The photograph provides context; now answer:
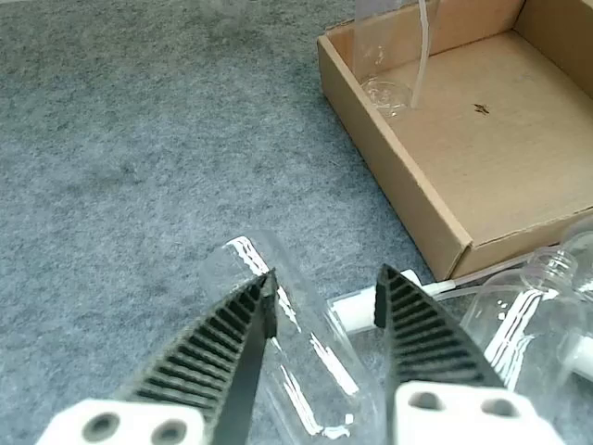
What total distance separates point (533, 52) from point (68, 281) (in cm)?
32.0

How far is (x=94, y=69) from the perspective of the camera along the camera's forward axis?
302 millimetres

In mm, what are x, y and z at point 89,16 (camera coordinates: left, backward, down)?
(167, -336, -166)

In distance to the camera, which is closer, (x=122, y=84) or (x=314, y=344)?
(x=314, y=344)

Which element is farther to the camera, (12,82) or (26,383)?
(12,82)

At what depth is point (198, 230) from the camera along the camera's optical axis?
0.228 m

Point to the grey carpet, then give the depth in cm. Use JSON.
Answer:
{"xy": [121, 139], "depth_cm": 26.5}

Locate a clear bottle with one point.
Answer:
(306,362)

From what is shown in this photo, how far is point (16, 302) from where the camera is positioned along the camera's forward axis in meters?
0.212

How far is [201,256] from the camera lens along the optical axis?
0.220 m

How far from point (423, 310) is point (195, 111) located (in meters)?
0.217

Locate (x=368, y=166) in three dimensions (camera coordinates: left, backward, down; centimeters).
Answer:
(-4.2, -24.3, -3.3)

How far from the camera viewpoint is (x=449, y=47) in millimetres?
291

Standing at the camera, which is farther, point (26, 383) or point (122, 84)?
point (122, 84)

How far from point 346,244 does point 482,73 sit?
156 millimetres

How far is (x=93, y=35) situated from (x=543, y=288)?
34.4 centimetres

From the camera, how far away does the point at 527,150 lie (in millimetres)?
242

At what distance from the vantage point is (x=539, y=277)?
0.175m

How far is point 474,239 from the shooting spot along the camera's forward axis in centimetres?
21.5
